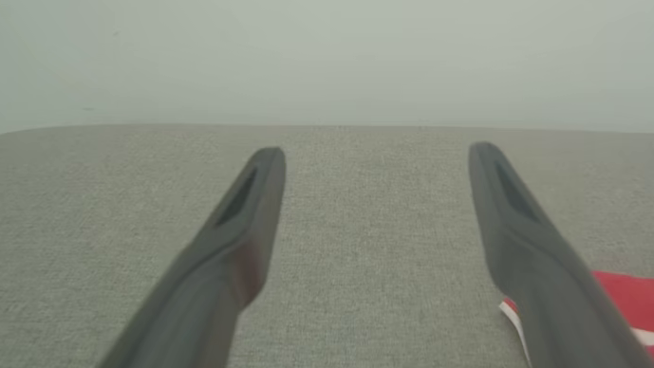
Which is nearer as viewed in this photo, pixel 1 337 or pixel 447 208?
pixel 1 337

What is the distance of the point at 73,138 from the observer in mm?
494

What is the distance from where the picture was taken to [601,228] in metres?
0.314

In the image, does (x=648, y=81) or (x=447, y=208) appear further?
(x=648, y=81)

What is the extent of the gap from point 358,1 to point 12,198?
418 millimetres

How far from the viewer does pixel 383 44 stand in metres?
0.610

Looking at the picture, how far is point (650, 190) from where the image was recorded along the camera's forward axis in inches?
13.80

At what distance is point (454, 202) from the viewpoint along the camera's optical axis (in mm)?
349

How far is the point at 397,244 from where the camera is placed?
315mm

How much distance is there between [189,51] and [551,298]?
65.3 centimetres

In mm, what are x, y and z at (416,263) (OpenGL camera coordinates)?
(57, -50, -300)

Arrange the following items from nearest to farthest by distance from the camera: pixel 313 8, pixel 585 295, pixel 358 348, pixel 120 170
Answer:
pixel 585 295, pixel 358 348, pixel 120 170, pixel 313 8

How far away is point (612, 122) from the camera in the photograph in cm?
63.4

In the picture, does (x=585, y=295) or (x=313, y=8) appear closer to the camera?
(x=585, y=295)

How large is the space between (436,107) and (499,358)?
462 millimetres

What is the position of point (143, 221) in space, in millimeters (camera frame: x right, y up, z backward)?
(-127, -25, -353)

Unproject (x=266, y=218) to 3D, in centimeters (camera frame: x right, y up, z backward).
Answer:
(-1.1, -0.6, -8.9)

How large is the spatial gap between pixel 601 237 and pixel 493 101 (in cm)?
37.2

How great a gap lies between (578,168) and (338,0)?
36.7cm

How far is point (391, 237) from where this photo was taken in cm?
32.2

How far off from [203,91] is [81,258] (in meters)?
0.397

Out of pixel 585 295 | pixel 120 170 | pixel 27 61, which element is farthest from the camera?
pixel 27 61

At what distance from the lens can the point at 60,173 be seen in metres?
0.425
